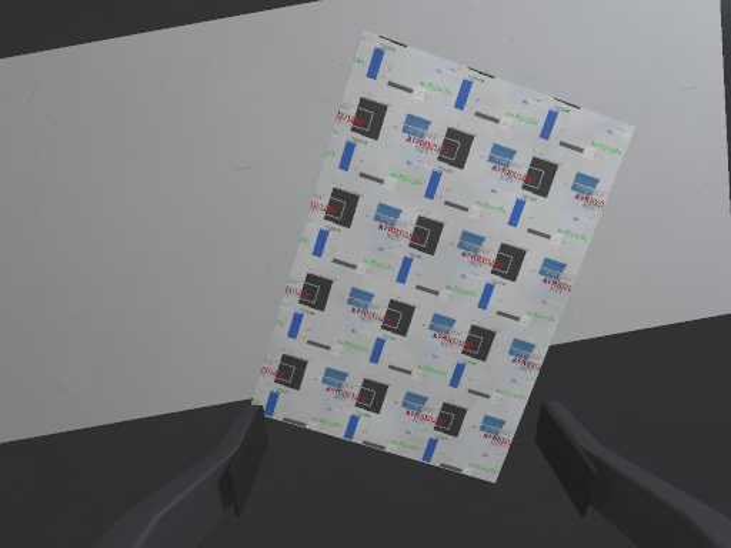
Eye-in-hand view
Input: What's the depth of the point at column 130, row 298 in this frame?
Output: 0.244 m
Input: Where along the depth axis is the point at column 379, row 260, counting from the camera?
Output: 0.243 m
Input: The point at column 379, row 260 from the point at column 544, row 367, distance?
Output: 0.158 m
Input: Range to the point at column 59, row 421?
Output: 0.254 m
